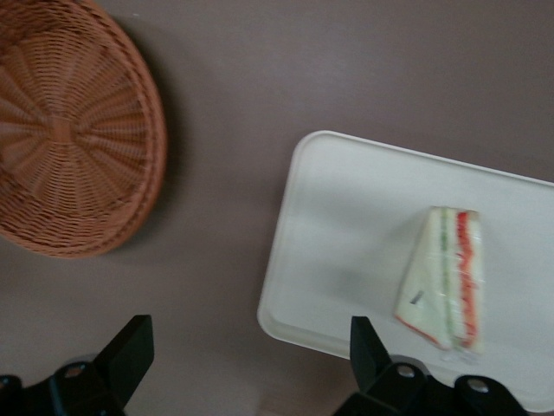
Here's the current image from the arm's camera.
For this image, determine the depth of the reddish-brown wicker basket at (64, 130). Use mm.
400 millimetres
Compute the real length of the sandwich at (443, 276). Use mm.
156 millimetres
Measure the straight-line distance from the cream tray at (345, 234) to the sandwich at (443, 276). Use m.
0.114 metres
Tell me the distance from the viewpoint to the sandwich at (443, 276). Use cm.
36.3 centimetres
